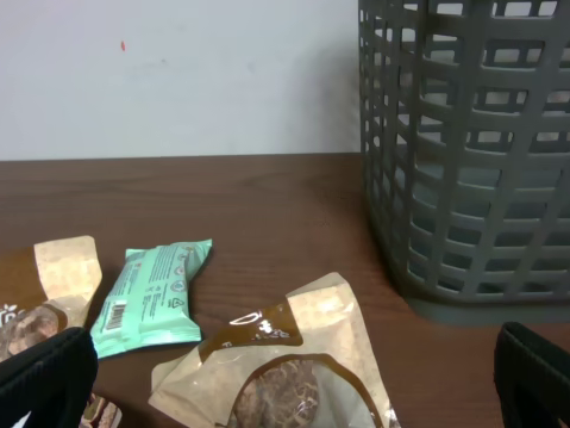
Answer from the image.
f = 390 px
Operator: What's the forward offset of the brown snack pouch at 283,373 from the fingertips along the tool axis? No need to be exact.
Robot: 94 millimetres
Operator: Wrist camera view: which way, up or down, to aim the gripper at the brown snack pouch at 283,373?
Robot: down
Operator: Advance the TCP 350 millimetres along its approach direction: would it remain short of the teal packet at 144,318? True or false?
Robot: false
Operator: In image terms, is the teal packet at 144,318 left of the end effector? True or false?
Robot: true
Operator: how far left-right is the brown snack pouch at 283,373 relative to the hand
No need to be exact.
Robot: right by 4 millimetres
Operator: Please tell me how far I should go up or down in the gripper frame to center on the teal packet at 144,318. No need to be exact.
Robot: down by 125 millimetres
